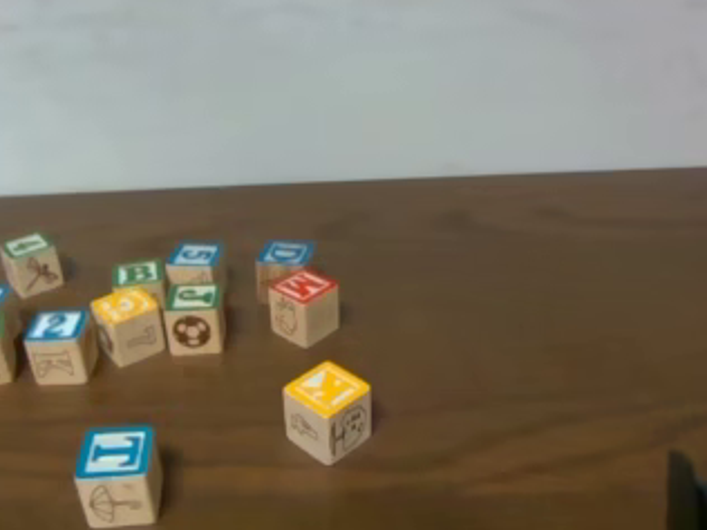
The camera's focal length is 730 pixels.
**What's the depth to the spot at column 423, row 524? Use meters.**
Around 0.304 m.

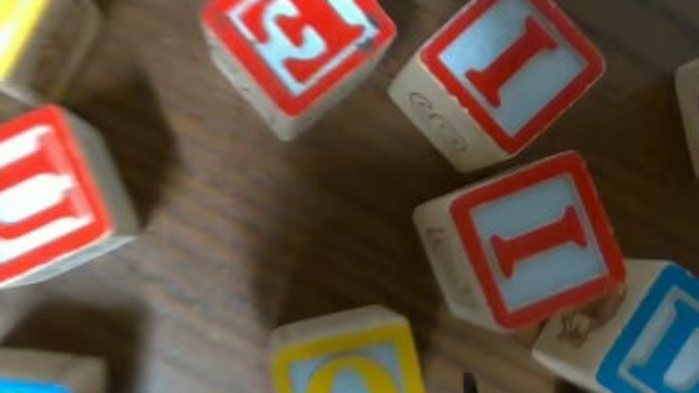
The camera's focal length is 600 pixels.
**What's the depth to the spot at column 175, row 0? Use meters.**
Around 0.154 m.

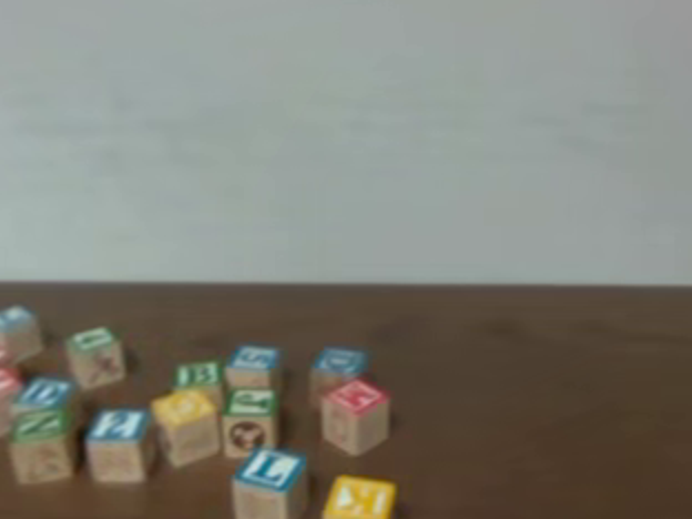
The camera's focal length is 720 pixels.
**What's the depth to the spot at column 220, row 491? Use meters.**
Around 0.395 m.

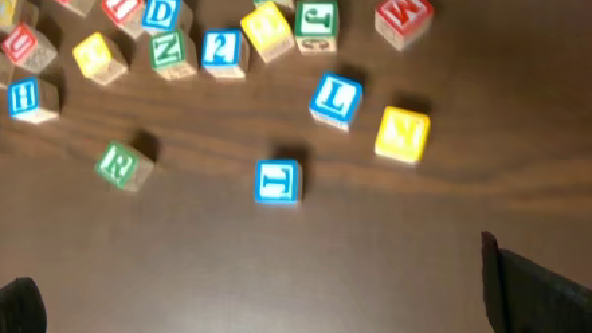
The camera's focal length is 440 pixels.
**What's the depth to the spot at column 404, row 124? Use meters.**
Around 0.306 m.

